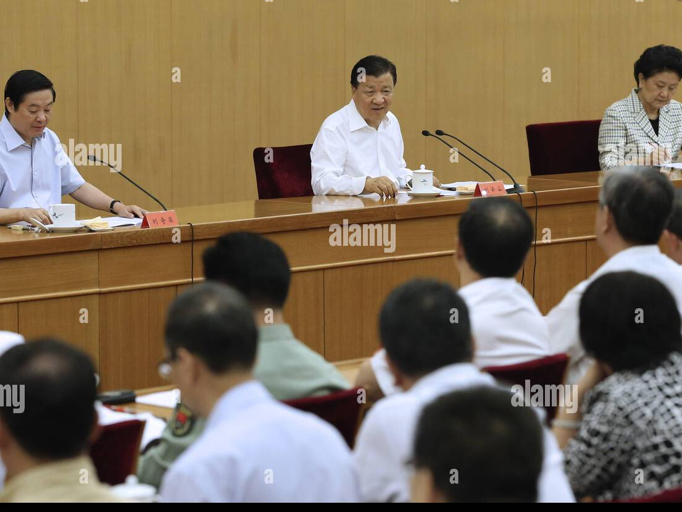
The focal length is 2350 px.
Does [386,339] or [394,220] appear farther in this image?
[394,220]

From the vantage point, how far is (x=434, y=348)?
404 centimetres

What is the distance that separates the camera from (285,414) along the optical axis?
3.49m

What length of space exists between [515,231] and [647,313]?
4.53 ft

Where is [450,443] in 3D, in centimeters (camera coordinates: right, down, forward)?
(13, 22, 279)

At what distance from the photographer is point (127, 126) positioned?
43.1 ft

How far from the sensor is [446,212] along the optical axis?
943 cm

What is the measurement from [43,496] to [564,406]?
6.18ft

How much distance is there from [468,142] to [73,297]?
316 inches

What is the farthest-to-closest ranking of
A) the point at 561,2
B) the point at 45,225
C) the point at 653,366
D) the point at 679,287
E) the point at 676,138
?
the point at 561,2, the point at 676,138, the point at 45,225, the point at 679,287, the point at 653,366

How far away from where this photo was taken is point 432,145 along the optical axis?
1526 centimetres

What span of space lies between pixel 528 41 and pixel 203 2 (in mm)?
3164

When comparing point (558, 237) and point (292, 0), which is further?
point (292, 0)

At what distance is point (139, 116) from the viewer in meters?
13.2

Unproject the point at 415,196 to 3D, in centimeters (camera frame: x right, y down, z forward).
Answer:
(31, -25, 983)

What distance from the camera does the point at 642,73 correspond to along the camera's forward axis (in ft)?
39.2

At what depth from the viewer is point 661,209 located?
6.23 meters

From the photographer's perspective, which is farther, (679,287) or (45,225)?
(45,225)

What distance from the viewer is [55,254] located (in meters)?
7.84

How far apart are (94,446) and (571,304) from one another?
5.94ft

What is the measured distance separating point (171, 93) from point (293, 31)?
3.53 ft

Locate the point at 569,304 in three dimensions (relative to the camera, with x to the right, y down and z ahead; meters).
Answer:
(0.55, 0.12, 5.71)
